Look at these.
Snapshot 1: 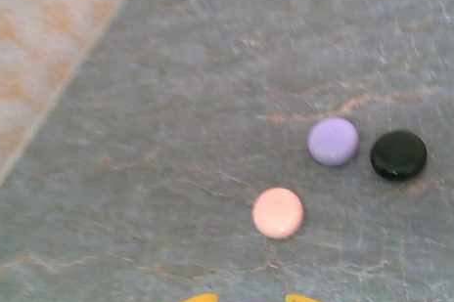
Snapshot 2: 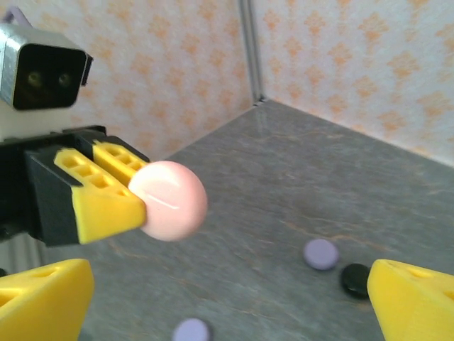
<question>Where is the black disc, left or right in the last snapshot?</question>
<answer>right</answer>
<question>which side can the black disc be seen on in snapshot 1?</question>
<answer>right</answer>
